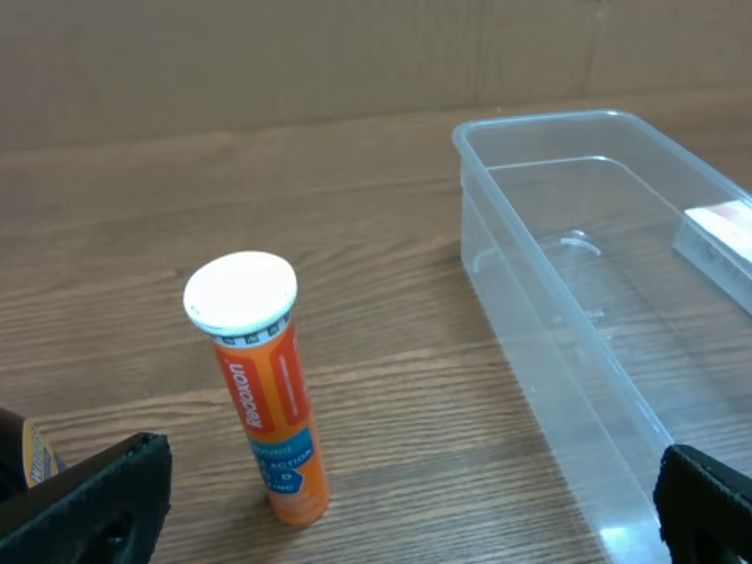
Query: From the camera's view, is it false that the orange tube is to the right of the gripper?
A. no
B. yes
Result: B.
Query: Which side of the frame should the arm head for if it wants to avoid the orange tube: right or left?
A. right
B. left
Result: A.
